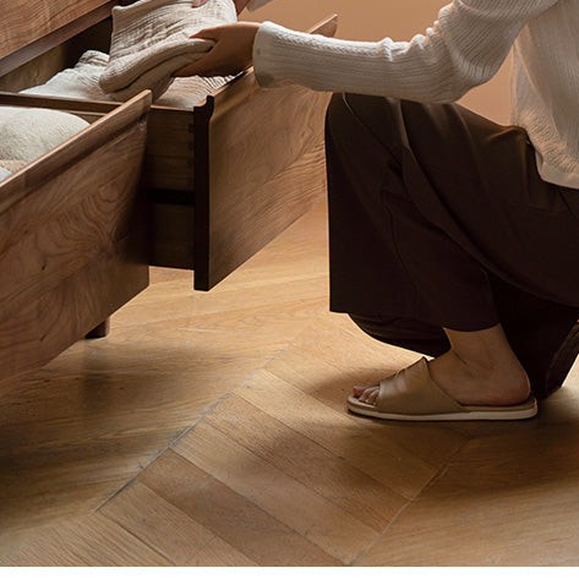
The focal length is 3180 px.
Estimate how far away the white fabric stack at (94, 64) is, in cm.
435.7
